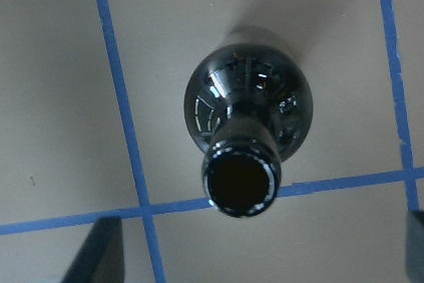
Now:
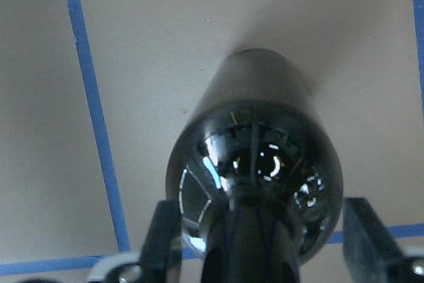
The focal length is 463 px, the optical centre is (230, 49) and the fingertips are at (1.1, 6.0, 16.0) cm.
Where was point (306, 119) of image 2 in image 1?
[288, 59]
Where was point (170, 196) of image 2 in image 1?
[189, 122]
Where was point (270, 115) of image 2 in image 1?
[260, 53]
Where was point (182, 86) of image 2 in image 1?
[191, 60]
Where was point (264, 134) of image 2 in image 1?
[255, 66]
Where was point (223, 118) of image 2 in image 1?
[222, 58]
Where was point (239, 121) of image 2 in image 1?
[235, 58]
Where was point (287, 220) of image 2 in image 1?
[269, 124]
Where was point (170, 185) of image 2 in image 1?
[188, 115]
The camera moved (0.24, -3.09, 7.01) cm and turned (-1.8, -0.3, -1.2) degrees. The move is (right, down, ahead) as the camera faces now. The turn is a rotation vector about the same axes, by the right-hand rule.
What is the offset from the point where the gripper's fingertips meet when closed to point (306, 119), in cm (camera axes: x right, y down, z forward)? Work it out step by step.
Same point in image 1: (288, 59)
Lens distortion: small
Corrected for the turn = (288, 59) rotated by (1.8, 0.3, 1.2) degrees = (290, 46)
Parallax in y = 46 - 119 = -73 px
Pixels from centre = 46 - 49 = -3 px
Depth = (focal length × move down - pixels from centre × move ahead) / parallax = (463 × (-3.09) - (-3) × 7.01) / (-73) = (-1430.67 - (-21.03)) / (-73) = -1409.64 / (-73) = 19.3 cm
Right of the camera = (x - centre x) × depth / focal length = (306 - 230) × 19.3 / 463 = 3.2 cm
Down from the camera = (y - centre y) × depth / focal length = (119 - 49) × 19.3 / 463 = 2.9 cm
Offset = (right, down, depth) - fingertips = (3.2, 2.9, 19.3) - (1.1, 6.0, 16.0) = (2.1, -3.1, 3.3) cm
Between the fingers? no
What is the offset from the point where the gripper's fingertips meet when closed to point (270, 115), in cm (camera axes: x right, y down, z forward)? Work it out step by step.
Same point in image 1: (260, 53)
Lens distortion: small
Corrected for the turn = (260, 53) rotated by (1.8, 0.3, 1.2) degrees = (263, 39)
Parallax in y = 39 - 115 = -76 px
Pixels from centre = 39 - 49 = -10 px
Depth = (focal length × move down - pixels from centre × move ahead) / parallax = (463 × (-3.09) - (-10) × 7.01) / (-76) = (-1430.67 - (-70.1)) / (-76) = -1360.57 / (-76) = 17.9 cm
Right of the camera = (x - centre x) × depth / focal length = (270 - 230) × 17.9 / 463 = 1.5 cm
Down from the camera = (y - centre y) × depth / focal length = (115 - 49) × 17.9 / 463 = 2.6 cm
Offset = (right, down, depth) - fingertips = (1.5, 2.6, 17.9) - (1.1, 6.0, 16.0) = (0.4, -3.4, 1.9) cm
Between the fingers? no
